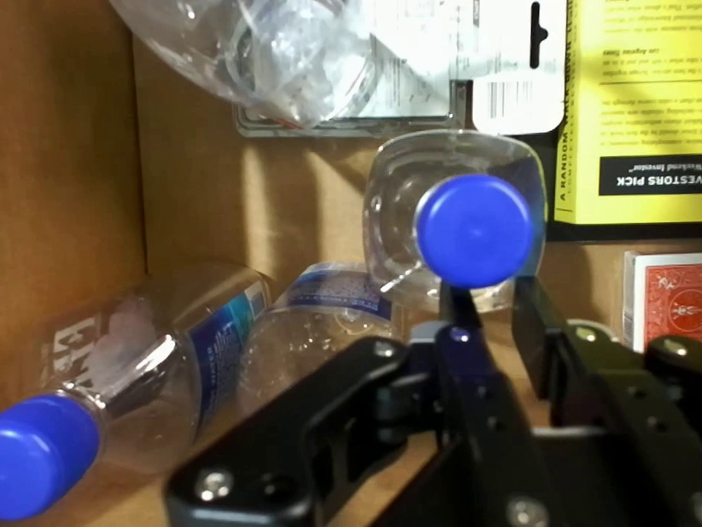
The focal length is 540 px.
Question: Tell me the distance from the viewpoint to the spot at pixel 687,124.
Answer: 249 mm

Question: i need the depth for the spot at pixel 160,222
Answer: 330 mm

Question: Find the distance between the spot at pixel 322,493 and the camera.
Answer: 98 mm

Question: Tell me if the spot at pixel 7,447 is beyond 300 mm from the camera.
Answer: No

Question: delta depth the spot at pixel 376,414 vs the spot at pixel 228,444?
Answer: 27 mm

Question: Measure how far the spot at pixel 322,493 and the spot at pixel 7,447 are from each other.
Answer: 104 mm

